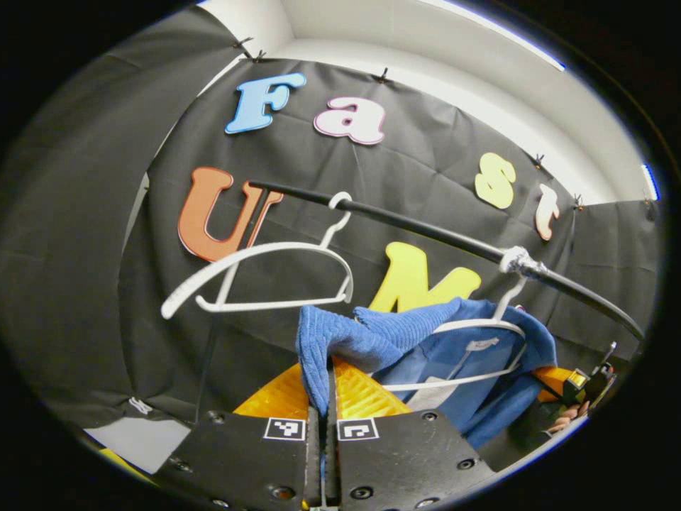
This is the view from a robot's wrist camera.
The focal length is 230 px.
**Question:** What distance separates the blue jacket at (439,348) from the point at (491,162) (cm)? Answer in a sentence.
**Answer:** The Euclidean distance from the blue jacket at (439,348) to the point at (491,162) measures 76.3 centimetres.

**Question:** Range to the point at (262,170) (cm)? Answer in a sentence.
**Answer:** The point at (262,170) is at a depth of 57.7 centimetres.

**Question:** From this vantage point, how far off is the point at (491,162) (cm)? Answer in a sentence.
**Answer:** The point at (491,162) appears at a camera distance of 59.8 centimetres.

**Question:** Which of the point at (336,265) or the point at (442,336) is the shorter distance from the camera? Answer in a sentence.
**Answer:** Of the point at (336,265) and the point at (442,336), the camera is closer to the point at (442,336).

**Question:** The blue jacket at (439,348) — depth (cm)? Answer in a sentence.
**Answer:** In camera coordinates, the blue jacket at (439,348) has a depth of 18.1 centimetres.

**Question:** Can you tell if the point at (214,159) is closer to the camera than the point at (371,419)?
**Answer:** no

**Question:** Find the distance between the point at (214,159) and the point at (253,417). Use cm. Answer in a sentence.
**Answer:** A straight line from the point at (214,159) to the point at (253,417) would be 72.7 centimetres long.

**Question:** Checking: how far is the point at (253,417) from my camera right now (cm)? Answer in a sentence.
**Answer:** Relative to the camera, the point at (253,417) sits at a depth of 5.8 centimetres.

